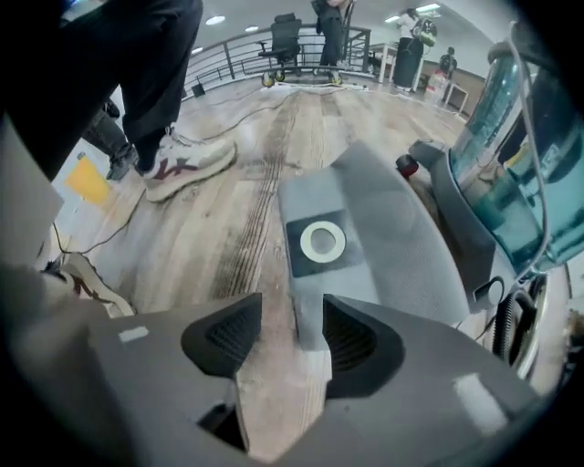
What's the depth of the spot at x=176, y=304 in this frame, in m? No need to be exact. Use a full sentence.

The spot at x=176, y=304 appears at a camera distance of 0.17 metres.

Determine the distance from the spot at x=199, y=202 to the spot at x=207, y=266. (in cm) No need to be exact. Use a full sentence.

The vector from the spot at x=199, y=202 to the spot at x=207, y=266 has a length of 15 centimetres.

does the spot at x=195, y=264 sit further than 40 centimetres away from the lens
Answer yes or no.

no

